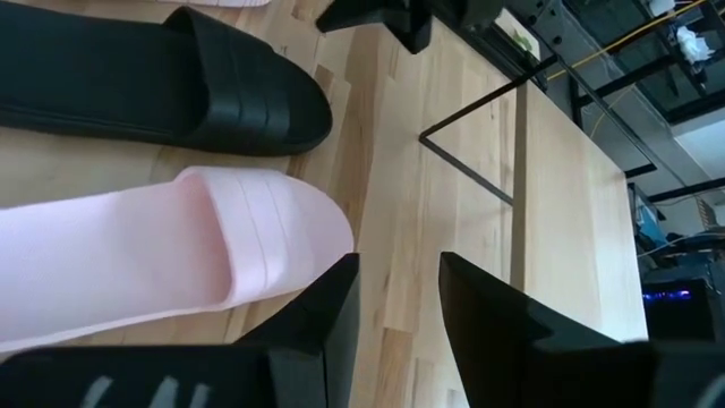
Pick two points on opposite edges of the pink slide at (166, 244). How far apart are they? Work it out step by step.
Physical size ~ 8.6 cm
Opposite edges: (155, 185), (180, 314)
Size in the image = sqrt((180 - 155)**2 + (314 - 185)**2) = 131 px
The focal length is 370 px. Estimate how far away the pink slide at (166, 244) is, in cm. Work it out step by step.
Depth = focal length * physical size / size in the image = 370 * 8.6 / 131 = 24.3 cm
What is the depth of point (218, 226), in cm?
23.3
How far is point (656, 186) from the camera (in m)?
3.483
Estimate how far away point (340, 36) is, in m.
0.428
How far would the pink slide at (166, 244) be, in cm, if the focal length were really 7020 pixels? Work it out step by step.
Depth = focal length * physical size / size in the image = 7020 * 8.6 / 131 = 460.9 cm
